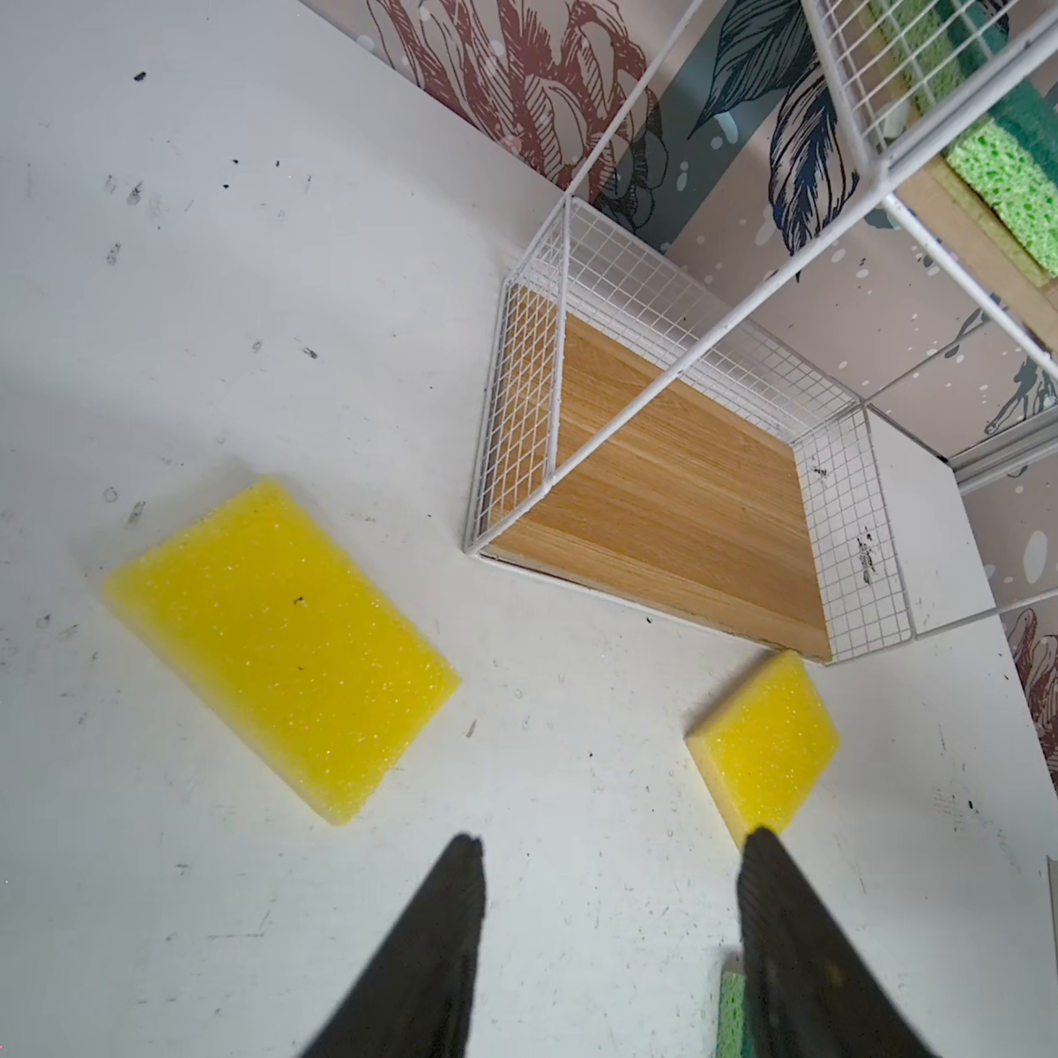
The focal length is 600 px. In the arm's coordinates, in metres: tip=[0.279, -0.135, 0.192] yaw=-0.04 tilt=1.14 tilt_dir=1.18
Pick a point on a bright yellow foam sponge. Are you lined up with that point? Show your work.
Bright yellow foam sponge: at (246, 600)
Where the gripper would land if lowered vertically: (302, 893)
Offset right in the picture ≈ -0.048 m
Offset up in the picture ≈ 0.087 m
Picture right, in the arm's axes = (cos(yaw), sin(yaw)) = (cos(-0.04), sin(-0.04)) = (0.999, -0.040)
Picture up, in the arm's axes = (-sin(yaw), cos(yaw)) = (0.040, 0.999)
Move = offset right · picture right + offset up · picture up = -0.048 · (0.999, -0.040) + 0.087 · (0.040, 0.999) = (-0.044, 0.089) m
Target = tip + move = (0.279, -0.135) + (-0.044, 0.089) = (0.235, -0.046) m
Length of the move = √((-0.044)² + 0.089²) = 0.099 m
Lined up (within 0.02 m)? 0.099 ≥ 0.02, so no
